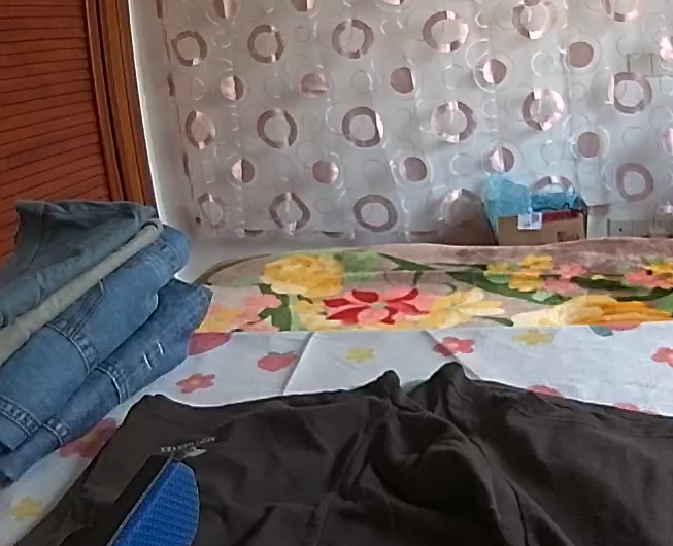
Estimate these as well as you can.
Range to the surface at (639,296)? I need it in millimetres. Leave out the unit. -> 1102
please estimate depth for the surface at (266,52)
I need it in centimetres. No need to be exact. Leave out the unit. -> 220
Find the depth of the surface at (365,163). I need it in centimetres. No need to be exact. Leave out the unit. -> 223
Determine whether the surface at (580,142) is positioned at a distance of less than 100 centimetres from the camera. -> nope
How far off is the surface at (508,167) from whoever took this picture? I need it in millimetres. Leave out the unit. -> 2098
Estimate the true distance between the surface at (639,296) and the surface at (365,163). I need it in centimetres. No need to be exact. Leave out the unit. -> 129
